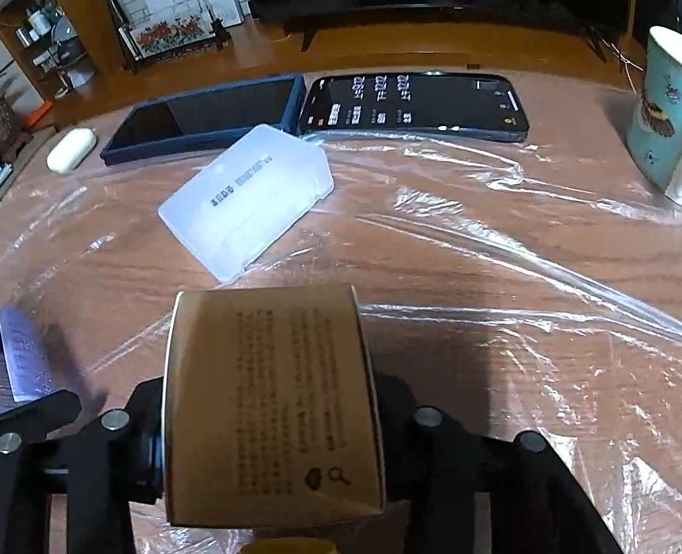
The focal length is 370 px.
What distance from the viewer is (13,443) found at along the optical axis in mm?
51

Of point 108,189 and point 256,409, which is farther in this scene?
point 108,189

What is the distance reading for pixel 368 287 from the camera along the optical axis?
16.0 centimetres

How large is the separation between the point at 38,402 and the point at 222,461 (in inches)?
4.24

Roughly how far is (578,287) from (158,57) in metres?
1.498

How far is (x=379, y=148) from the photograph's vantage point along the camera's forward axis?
0.660 ft

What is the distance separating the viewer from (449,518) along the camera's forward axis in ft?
0.175

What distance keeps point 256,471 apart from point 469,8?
119.9 centimetres

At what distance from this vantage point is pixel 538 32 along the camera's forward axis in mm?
845

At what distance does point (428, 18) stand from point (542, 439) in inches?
48.01

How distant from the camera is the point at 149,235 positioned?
0.650ft

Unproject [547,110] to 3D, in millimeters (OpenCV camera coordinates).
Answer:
(145, -107, 203)

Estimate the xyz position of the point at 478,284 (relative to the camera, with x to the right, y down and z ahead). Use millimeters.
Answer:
(60, 4, 152)

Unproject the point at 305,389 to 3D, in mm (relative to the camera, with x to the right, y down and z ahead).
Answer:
(-7, 24, 76)

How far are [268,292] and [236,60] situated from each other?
3.819ft

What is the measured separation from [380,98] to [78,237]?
0.751ft

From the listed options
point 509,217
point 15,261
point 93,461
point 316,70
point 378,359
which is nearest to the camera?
point 93,461

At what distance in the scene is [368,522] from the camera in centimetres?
11.1

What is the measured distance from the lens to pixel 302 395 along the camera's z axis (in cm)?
7.5

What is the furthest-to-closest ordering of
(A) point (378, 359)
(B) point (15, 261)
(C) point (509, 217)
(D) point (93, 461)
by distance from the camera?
(B) point (15, 261) > (C) point (509, 217) > (A) point (378, 359) > (D) point (93, 461)

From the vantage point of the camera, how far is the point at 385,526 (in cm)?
10.9

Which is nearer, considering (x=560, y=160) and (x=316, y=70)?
(x=560, y=160)
